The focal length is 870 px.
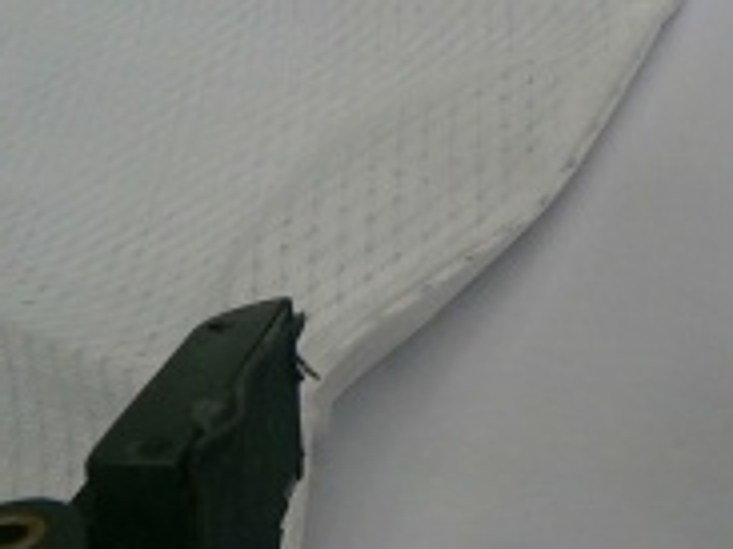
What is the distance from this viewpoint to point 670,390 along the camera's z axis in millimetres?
174

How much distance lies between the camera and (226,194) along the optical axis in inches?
9.18

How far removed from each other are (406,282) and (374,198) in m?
0.029

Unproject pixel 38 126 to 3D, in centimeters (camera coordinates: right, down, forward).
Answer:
(-9.3, -4.2, 26.5)

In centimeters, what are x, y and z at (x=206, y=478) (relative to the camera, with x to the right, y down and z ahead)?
(-1.3, 1.7, 7.4)

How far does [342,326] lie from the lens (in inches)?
7.76

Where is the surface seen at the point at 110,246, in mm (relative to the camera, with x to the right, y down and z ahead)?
(-64, -7, 232)

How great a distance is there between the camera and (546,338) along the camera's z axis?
0.187m

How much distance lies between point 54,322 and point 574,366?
12.6cm

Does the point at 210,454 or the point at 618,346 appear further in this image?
the point at 618,346

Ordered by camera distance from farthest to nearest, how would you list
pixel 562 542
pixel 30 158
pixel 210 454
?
1. pixel 30 158
2. pixel 562 542
3. pixel 210 454

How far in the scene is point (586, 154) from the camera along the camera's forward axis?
0.212 metres

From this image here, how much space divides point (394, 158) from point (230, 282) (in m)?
0.052

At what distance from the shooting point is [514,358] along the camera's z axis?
0.186m

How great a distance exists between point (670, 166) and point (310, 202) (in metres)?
0.090

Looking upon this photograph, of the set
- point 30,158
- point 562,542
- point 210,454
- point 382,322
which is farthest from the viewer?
point 30,158

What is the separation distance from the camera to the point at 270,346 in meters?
0.092

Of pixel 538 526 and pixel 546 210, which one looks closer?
pixel 538 526

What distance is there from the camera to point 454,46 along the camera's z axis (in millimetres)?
245

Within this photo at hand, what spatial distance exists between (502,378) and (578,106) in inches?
3.12

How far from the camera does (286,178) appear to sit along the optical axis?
0.759ft

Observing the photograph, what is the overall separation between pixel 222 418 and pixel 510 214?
0.139m

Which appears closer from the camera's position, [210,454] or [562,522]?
[210,454]
